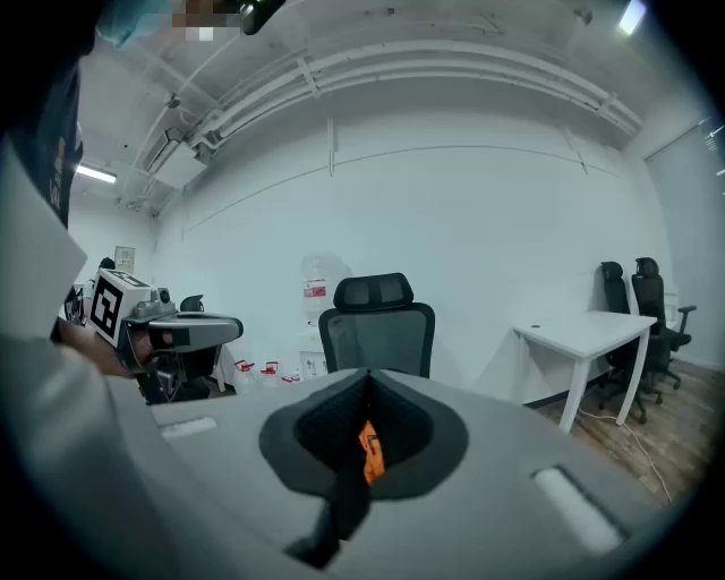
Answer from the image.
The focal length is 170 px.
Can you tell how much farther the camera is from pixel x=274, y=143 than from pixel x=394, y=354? 0.70 m
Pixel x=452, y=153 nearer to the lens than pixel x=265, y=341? Yes
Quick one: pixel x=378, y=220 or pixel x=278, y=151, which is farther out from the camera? Pixel x=278, y=151
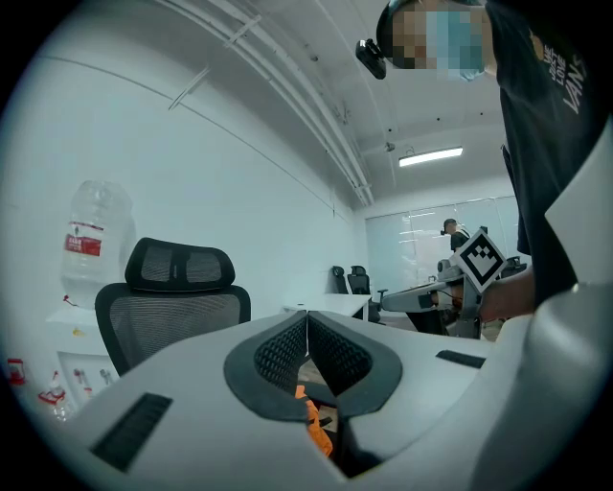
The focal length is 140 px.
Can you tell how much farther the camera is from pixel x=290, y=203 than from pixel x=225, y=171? 0.64 m
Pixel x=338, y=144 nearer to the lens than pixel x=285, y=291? No
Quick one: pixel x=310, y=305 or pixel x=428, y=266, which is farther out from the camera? Pixel x=428, y=266
